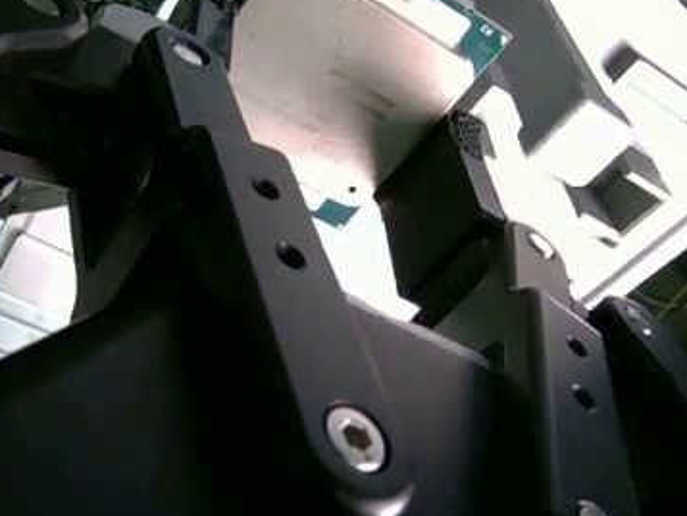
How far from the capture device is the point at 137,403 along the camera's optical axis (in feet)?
0.228

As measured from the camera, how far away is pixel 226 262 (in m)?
0.081

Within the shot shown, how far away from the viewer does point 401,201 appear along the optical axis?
16.3 centimetres

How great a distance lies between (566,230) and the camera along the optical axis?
19.35 inches

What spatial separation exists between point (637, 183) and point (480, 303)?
13.46 inches

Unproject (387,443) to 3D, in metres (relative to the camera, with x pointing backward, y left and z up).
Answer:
(-0.072, -0.004, -0.017)

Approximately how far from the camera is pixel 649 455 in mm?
115

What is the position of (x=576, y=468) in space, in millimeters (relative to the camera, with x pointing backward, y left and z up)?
(-85, -25, -23)

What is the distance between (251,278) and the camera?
0.253ft

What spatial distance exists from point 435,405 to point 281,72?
8.2 centimetres

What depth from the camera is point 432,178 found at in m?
0.156

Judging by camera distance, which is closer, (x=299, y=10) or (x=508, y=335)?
(x=508, y=335)

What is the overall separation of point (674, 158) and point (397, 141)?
0.349 meters

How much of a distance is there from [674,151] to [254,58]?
37.4 cm

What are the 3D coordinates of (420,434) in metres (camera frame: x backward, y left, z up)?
(-0.086, -0.008, -0.019)

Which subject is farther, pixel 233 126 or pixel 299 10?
pixel 299 10

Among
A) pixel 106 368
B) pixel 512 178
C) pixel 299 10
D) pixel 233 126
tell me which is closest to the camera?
pixel 106 368

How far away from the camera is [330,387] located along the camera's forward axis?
7.2 cm

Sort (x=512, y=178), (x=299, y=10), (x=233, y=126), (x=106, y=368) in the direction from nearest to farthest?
(x=106, y=368), (x=233, y=126), (x=299, y=10), (x=512, y=178)

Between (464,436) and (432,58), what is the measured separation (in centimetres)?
8.7

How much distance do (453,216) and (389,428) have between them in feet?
0.258

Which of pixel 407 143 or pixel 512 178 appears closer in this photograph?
pixel 407 143

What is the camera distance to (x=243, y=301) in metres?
0.077
